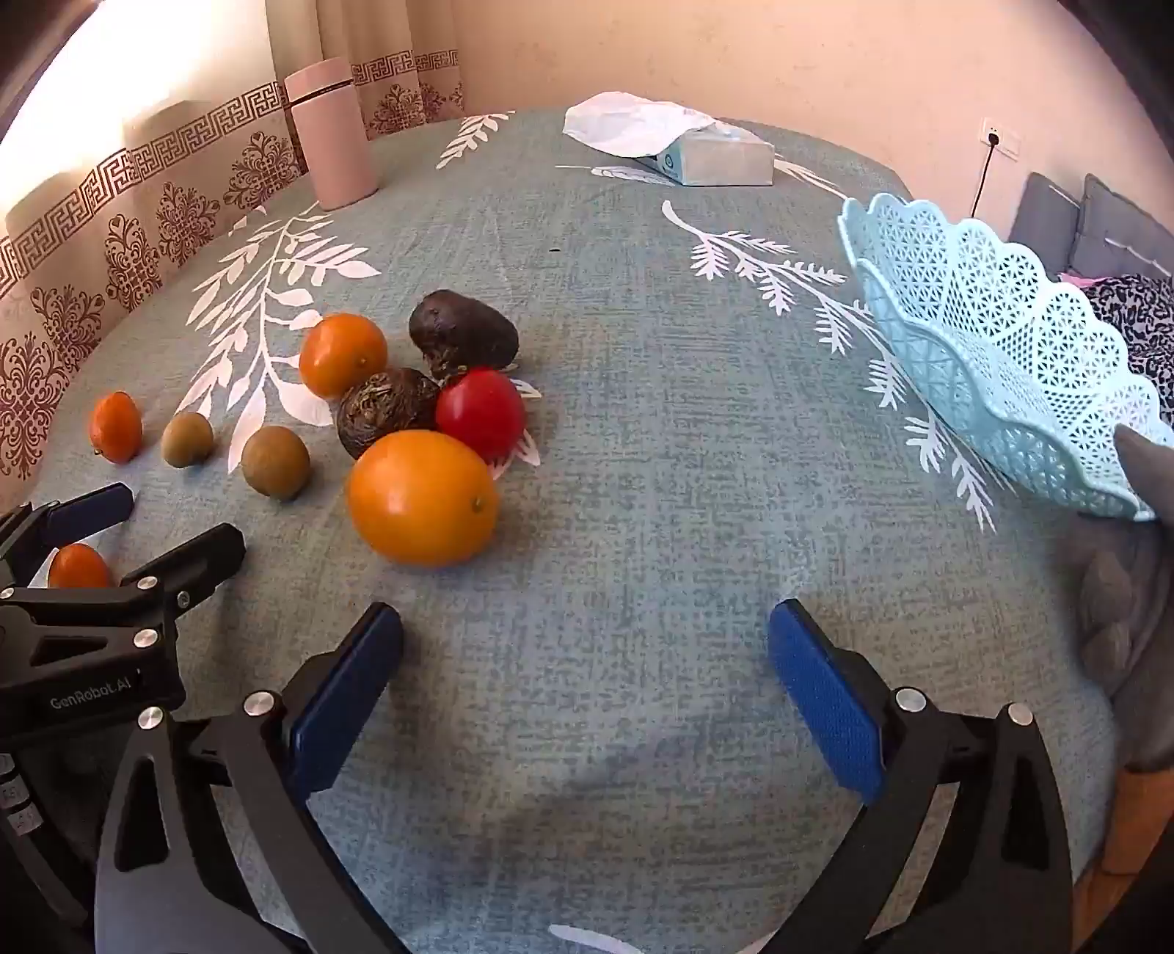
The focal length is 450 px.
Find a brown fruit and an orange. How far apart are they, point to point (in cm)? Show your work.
Brown fruit: pixel (275, 459), depth ~ 12.6 cm
Orange: pixel (422, 494), depth ~ 10.3 cm
Difference across the image ~ 6.6 cm
Depth difference = 12.6 - 10.3 = 2.3 cm
Distance = sqrt(difference across the image**2 + depth difference**2) = sqrt(6.6**2 + 2.3**2) = 7.0 cm
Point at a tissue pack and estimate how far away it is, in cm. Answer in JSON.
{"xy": [719, 153], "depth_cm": 27.0}
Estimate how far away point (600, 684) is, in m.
0.100
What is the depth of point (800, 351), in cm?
17.2
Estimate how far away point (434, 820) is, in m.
0.079
